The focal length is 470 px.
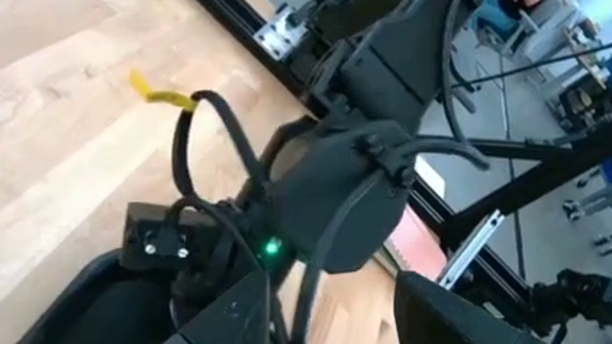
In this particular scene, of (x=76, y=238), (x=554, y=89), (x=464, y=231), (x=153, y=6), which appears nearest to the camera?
(x=76, y=238)

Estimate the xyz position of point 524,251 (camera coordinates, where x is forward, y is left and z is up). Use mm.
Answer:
(3525, -1635, -601)

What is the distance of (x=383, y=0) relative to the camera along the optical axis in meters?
0.567

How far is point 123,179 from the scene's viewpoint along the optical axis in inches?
16.86

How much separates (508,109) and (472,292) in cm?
473.7

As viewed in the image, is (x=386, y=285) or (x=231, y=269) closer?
(x=231, y=269)

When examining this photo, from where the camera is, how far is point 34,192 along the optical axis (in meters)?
0.363

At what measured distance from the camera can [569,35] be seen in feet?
17.175

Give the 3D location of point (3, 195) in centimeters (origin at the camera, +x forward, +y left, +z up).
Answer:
(34.6, 22.9, -1.7)

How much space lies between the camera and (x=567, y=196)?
5.203m

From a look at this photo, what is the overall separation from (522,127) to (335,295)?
5.064 metres

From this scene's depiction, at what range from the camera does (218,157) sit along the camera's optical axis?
534 mm

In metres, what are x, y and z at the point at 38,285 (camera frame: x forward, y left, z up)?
(0.326, 0.193, -0.081)

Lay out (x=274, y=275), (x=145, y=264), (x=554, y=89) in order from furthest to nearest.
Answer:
(x=554, y=89), (x=274, y=275), (x=145, y=264)

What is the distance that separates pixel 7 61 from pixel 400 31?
343 mm

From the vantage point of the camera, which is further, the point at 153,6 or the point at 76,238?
the point at 153,6

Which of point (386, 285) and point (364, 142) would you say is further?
point (386, 285)

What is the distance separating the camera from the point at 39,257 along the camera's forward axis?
0.337 metres

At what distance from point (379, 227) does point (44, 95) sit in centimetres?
34.6

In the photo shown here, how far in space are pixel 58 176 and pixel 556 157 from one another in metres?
0.640

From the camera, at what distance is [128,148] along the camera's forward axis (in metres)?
0.453

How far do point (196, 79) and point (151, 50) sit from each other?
61mm

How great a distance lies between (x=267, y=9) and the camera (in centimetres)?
79.4
